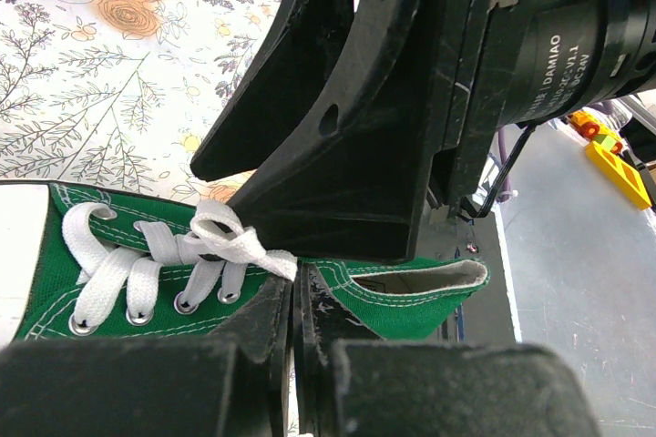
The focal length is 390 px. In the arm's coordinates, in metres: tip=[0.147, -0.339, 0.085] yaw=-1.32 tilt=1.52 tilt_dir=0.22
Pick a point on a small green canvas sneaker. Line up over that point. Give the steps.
Small green canvas sneaker: pixel (53, 259)
Spot straight below the gripper: (297, 271)
Offset right in the image ≈ -0.083 m
Offset up in the image ≈ -0.001 m
Image right, in the arm's axes = (cos(yaw), sin(yaw)) = (cos(-1.32), sin(-1.32)) = (0.248, -0.969)
Image up, in the arm's axes = (-sin(yaw), cos(yaw)) = (0.969, 0.248)
Move = offset right * image right + offset up * image up = -0.083 * (0.248, -0.969) + (-0.001) * (0.969, 0.248) = (-0.022, 0.080) m
Target = tip + move = (0.147, -0.339) + (-0.022, 0.080) = (0.125, -0.259) m
Length of the move = sqrt((-0.022)^2 + 0.080^2) = 0.083 m
Lined up before moving (within 0.02 m)? 0.083 >= 0.02, so no
